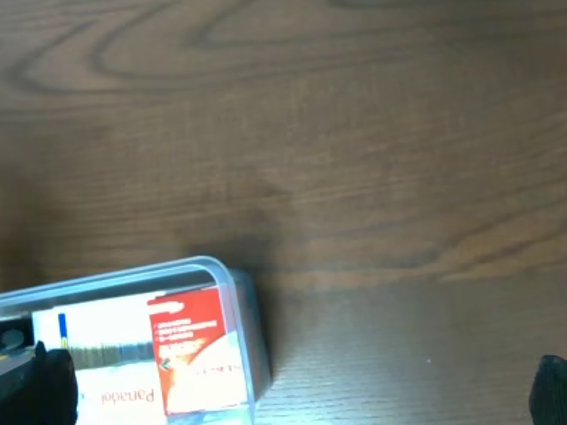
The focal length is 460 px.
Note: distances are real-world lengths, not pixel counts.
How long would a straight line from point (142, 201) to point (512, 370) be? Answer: ~346 mm
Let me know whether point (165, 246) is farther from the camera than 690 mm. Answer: No
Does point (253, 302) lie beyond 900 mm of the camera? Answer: No
